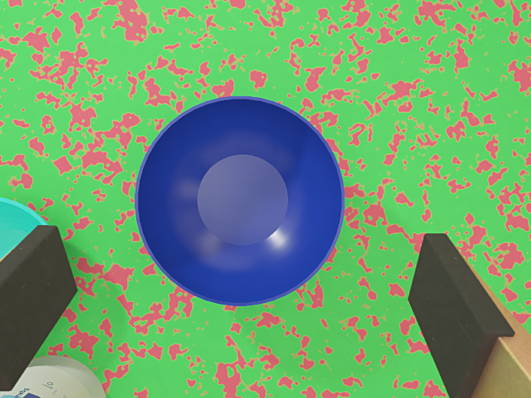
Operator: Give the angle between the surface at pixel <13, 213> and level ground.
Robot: 44°
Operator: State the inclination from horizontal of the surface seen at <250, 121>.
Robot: 52°
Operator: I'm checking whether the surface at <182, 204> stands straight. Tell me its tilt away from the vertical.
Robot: 50°
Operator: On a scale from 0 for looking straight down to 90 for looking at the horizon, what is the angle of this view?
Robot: 1°
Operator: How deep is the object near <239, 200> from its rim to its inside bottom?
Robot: 36 mm
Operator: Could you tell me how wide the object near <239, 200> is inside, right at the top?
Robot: 110 mm
